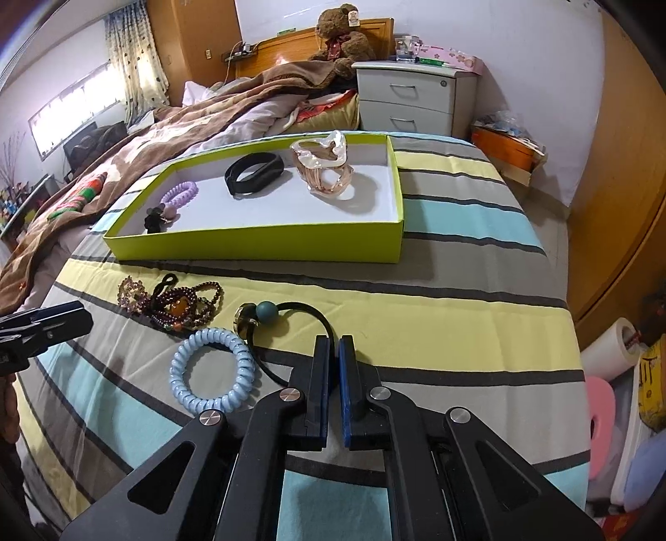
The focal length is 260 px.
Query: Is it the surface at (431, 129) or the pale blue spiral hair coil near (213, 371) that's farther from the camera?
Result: the surface at (431, 129)
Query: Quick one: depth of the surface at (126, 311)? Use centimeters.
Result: 15.9 centimeters
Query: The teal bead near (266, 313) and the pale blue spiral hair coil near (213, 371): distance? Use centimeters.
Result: 4.5 centimeters
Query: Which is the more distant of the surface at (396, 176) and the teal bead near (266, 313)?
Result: the surface at (396, 176)
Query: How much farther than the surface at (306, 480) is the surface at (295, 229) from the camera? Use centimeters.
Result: 5.8 centimeters
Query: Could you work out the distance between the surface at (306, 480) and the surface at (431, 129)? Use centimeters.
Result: 98.9 centimeters
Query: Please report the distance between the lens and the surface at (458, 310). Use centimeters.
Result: 13.3 centimeters
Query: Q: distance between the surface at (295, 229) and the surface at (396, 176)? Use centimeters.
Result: 8.5 centimeters
